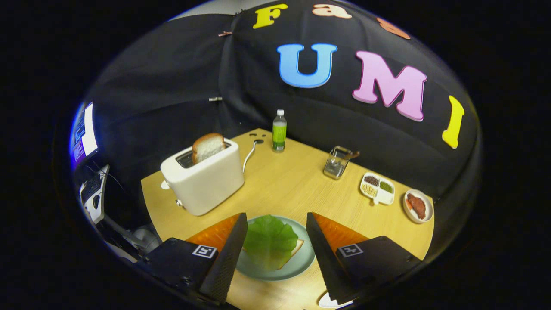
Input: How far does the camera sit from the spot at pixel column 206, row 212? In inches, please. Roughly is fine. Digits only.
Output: 14
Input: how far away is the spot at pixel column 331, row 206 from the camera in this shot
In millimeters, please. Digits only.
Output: 393
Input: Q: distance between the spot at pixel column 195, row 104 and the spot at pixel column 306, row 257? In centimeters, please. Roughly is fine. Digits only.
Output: 107
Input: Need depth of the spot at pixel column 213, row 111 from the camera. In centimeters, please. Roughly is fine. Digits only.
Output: 90
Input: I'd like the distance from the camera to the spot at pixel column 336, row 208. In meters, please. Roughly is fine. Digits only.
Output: 0.38
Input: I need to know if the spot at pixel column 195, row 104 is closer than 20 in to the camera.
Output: Nope
